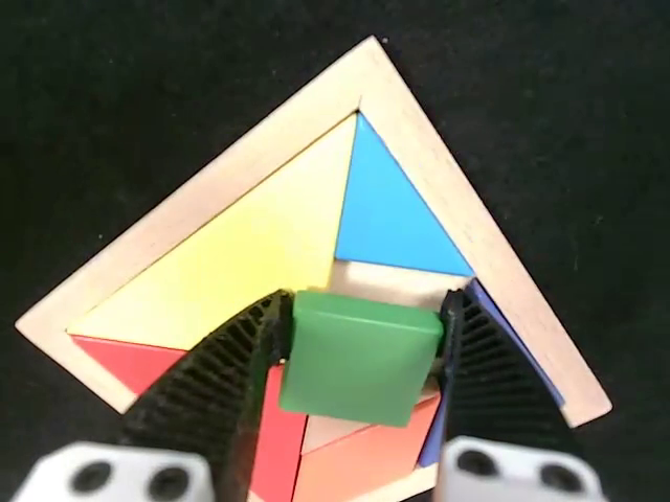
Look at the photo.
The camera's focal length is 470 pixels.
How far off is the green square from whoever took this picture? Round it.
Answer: 12 centimetres.
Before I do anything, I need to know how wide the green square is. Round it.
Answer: 4 centimetres.
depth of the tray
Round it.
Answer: 11 centimetres.
